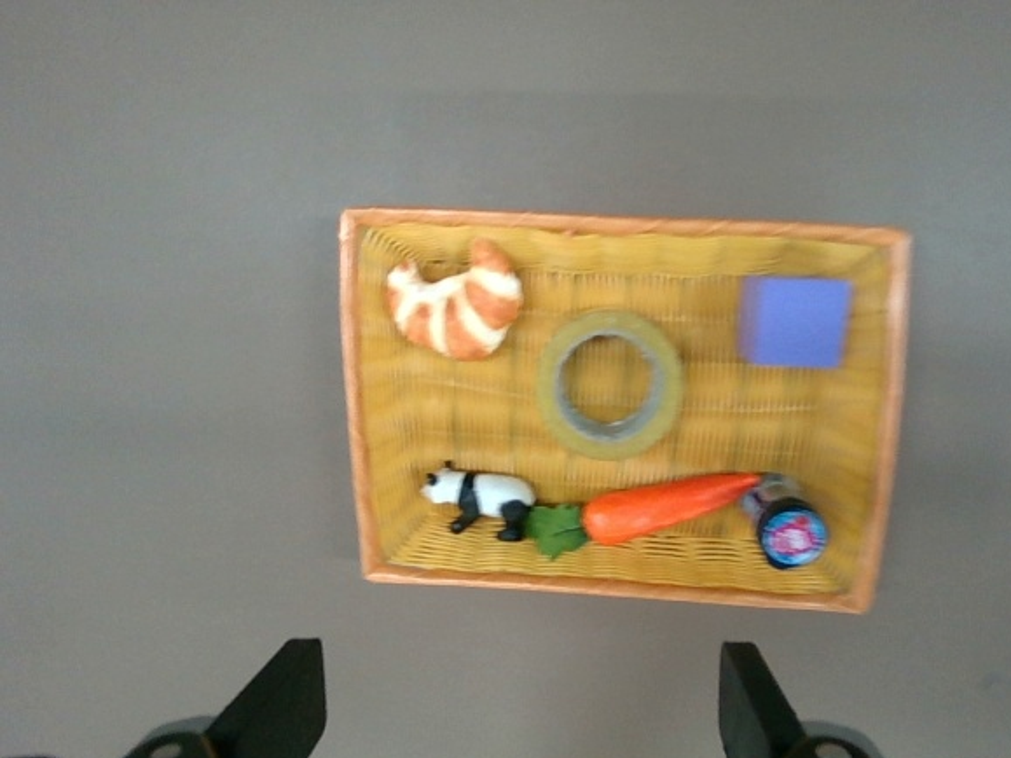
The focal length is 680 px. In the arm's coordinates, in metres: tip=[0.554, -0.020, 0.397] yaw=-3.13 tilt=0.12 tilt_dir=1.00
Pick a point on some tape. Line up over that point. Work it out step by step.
Tape: at (603, 441)
Where the gripper would land: (583, 410)
Offset right in the image ≈ 0.016 m
Offset up in the image ≈ -0.017 m
Image right, in the arm's axes = (cos(yaw), sin(yaw)) = (cos(-3.13), sin(-3.13)) = (-1.000, -0.012)
Image up, in the arm's axes = (-sin(yaw), cos(yaw)) = (0.012, -1.000)
Move = offset right × image right + offset up × image up = 0.016 × (-1.000, -0.012) + (-0.017) × (0.012, -1.000) = (-0.016, 0.017) m
Target = tip + move = (0.554, -0.020) + (-0.016, 0.017) = (0.538, -0.003) m
Length of the move = √((-0.016)² + 0.017²) = 0.023 m
Lined up before moving (within 0.02 m)? 0.023 ≥ 0.02, so no
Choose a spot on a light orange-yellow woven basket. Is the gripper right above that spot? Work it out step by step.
Light orange-yellow woven basket: at (821, 427)
Where the gripper would land: (583, 410)
Offset right in the image ≈ 0.190 m
Offset up in the image ≈ -0.015 m
Image right, in the arm's axes = (cos(yaw), sin(yaw)) = (cos(-3.13), sin(-3.13)) = (-1.000, -0.012)
Image up, in the arm's axes = (-sin(yaw), cos(yaw)) = (0.012, -1.000)
Move = offset right × image right + offset up × image up = 0.190 × (-1.000, -0.012) + (-0.015) × (0.012, -1.000) = (-0.190, 0.013) m
Target = tip + move = (0.554, -0.020) + (-0.190, 0.013) = (0.364, -0.007) m
Length of the move = √((-0.190)² + 0.013²) = 0.190 m
Lined up (within 0.02 m)? 0.190 ≥ 0.02, so no
